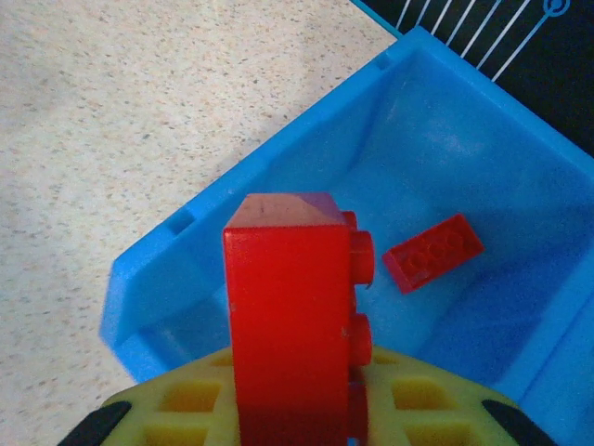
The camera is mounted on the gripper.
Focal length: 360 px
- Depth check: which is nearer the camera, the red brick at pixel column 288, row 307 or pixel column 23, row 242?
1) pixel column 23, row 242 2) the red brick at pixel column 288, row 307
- 2
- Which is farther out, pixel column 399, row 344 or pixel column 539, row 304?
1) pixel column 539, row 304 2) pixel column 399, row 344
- 2
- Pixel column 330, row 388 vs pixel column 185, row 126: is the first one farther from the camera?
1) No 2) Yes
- 1
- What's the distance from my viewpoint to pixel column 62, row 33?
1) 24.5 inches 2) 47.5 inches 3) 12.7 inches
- 3
